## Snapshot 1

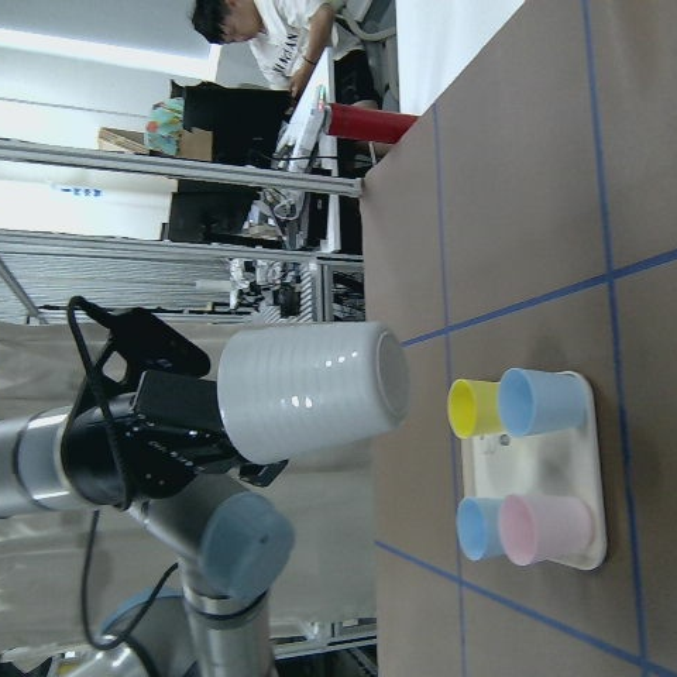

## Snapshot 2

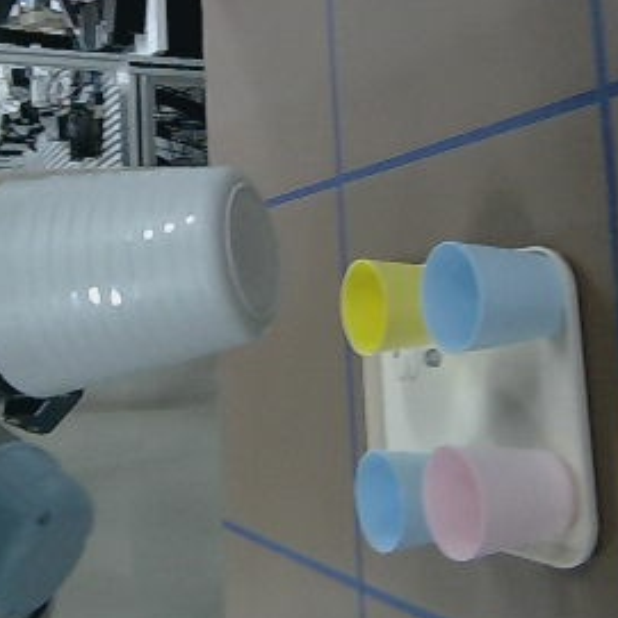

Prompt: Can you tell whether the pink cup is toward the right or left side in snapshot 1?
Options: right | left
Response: right

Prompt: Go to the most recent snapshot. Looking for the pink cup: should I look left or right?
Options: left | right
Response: right

